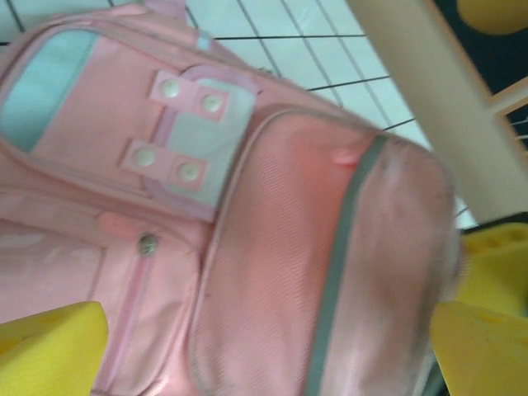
Operator: To turn away from the pink buckle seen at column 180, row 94, should the wrist camera pan right or left?
Robot: Right
Operator: Cropping away the half of the image with the pink buckle, which half would be kept, right or left?
Robot: Right
